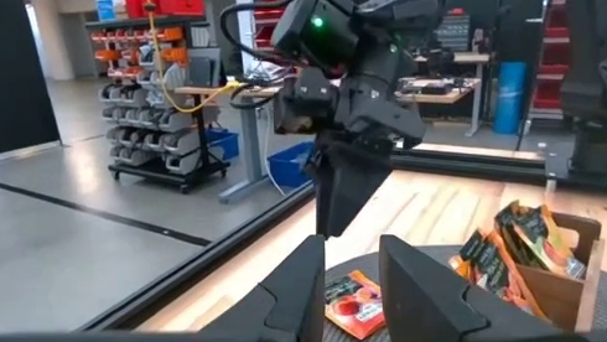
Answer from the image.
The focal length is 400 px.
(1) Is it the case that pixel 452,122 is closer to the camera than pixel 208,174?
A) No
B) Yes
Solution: A
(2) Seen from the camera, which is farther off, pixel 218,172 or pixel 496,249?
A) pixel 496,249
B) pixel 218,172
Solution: B
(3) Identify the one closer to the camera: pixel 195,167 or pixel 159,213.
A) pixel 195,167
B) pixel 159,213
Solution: B
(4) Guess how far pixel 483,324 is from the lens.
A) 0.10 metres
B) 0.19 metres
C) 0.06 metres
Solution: C
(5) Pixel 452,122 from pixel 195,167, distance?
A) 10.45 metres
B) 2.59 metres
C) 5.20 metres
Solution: B
